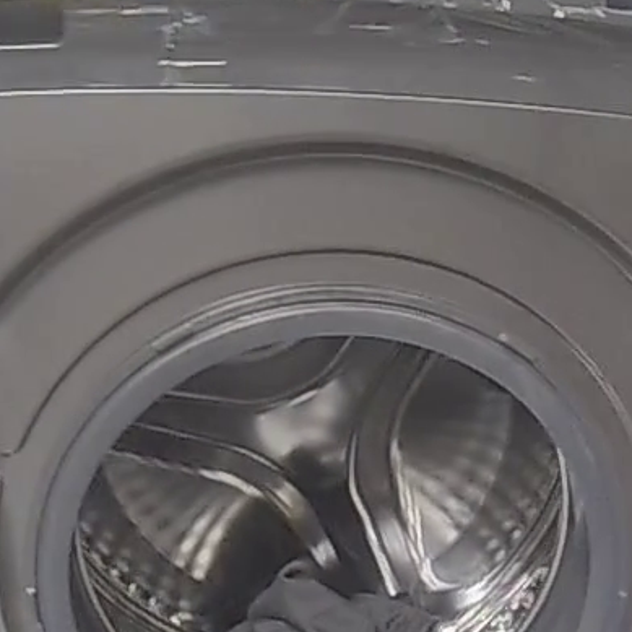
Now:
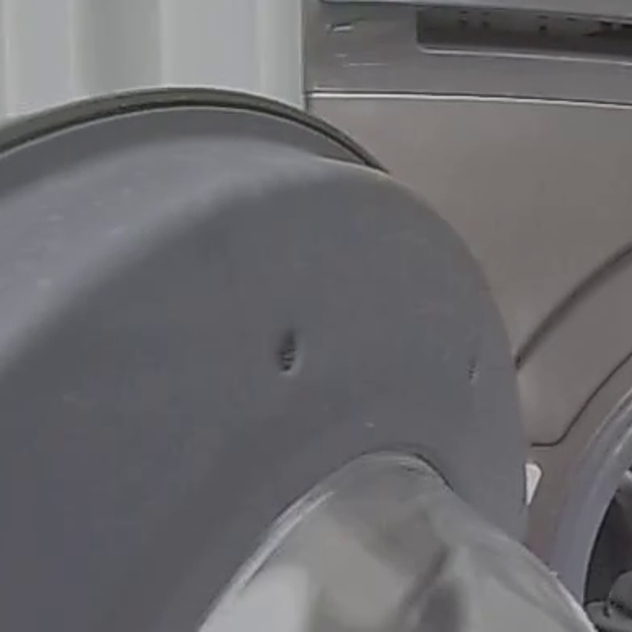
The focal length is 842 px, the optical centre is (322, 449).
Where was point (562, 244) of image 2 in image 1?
out of view
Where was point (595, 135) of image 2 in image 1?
out of view
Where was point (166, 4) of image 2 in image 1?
out of view
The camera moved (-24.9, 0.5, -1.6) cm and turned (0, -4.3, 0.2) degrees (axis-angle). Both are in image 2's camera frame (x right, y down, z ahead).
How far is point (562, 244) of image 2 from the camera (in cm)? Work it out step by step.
In image 1: out of view, so can't triangulate
Depth by eye ≈ 39.4 cm
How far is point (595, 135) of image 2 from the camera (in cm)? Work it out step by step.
In image 1: out of view, so can't triangulate
Depth by eye ≈ 37.4 cm
